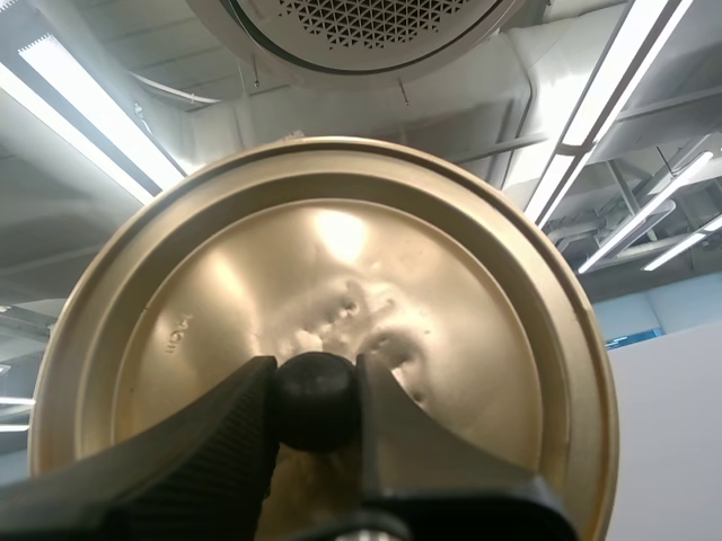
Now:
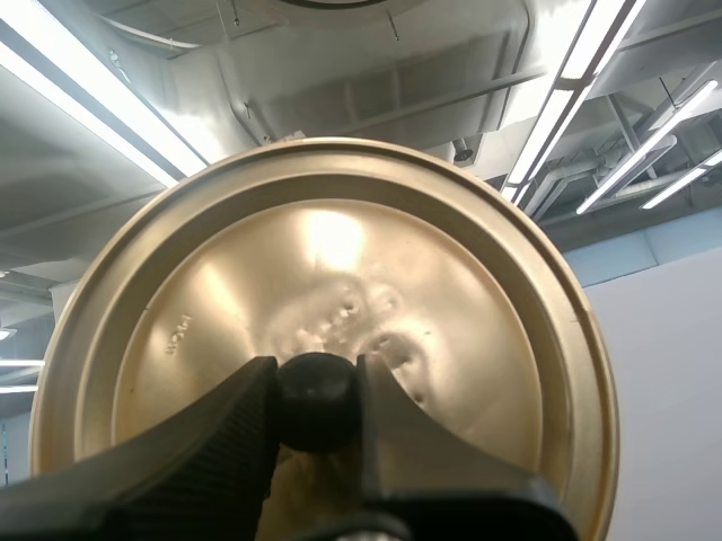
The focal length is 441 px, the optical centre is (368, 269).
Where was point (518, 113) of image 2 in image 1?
[521, 174]
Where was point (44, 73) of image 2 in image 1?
[72, 123]
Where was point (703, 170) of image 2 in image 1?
[703, 235]
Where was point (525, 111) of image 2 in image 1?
[527, 172]
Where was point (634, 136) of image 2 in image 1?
[634, 200]
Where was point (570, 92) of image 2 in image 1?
[571, 158]
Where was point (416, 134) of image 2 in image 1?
hidden
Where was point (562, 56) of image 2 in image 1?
[563, 125]
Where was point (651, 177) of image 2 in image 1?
[652, 240]
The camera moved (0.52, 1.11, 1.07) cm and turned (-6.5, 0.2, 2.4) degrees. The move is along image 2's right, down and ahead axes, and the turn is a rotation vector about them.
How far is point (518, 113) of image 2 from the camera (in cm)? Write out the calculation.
Same point in image 1: (521, 174)
Lens distortion: small
With the camera's turn undone = (521, 174) rotated by (6.5, -0.2, -2.4) degrees = (519, 114)
Parallax in x = 519 − 518 = 1 px, too small to triangulate
Depth ≈ 263.3 cm
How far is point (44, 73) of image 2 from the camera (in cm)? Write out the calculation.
Same point in image 1: (72, 123)
Lens distortion: small
With the camera's turn undone = (72, 123) rotated by (6.5, -0.2, -2.4) degrees = (49, 78)
Parallax in x = 49 − 44 = 5 px, too small to triangulate
Depth ≈ 131.5 cm
